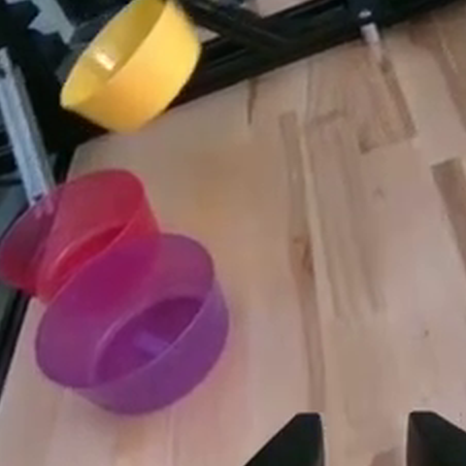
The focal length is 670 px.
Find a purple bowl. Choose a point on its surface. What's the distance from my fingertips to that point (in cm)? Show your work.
Where the fingertips would meet: pixel (374, 439), depth ≈ 10.9 cm
Purple bowl: pixel (135, 322), depth ≈ 45.5 cm
Forward = object depth - fingertip depth = 45.5 - 10.9 = 34.6 cm
Right of the fingertips ≈ -12.9 cm
Down from the fingertips ≈ -2.0 cm
Distance = sqrt(forward^2 + right^2 + down^2) = sqrt(34.6^2 + (-12.9)^2 + (-2.0)^2) = 37.0 cm
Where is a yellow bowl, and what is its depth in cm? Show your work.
Pixel: (106, 87)
Edge pixels: (92, 120), (180, 10)
Apparent span = sqrt((180 - 92)^2 + (120 - 10)^2) = 141 px
Real span ≈ 10.0 cm
Distance from the camera = focal length * real span / apparent span = 670 * 10.0 / 141 = 47.5 cm
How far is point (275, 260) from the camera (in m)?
0.45
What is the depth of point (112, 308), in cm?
45.7
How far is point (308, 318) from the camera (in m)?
0.41
